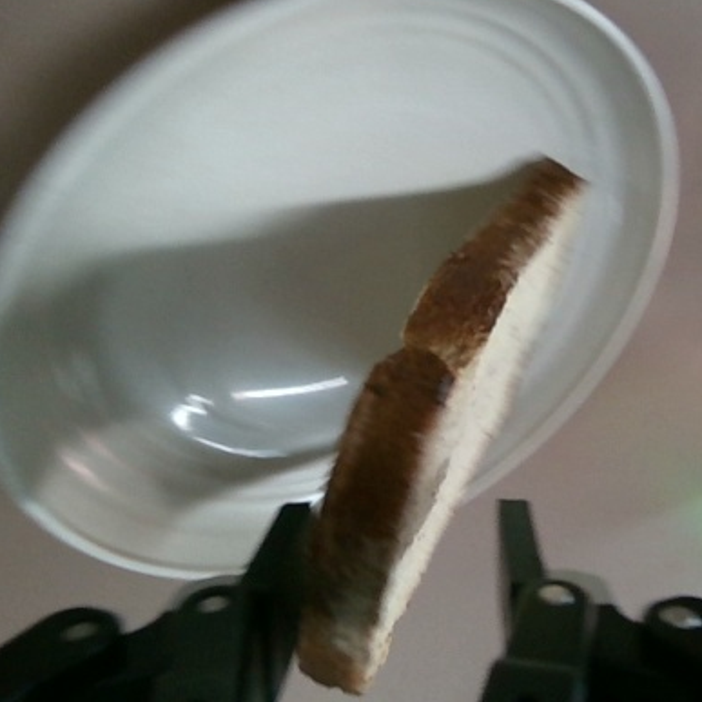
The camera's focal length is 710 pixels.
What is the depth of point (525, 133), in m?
0.208
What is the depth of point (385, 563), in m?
0.136
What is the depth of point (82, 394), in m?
0.171
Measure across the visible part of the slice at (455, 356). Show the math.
Real span ≈ 14.8 cm
Opposite edges: (301, 668), (553, 161)
Apparent span = √((553 - 301)² + (668 - 161)²) = 566 px
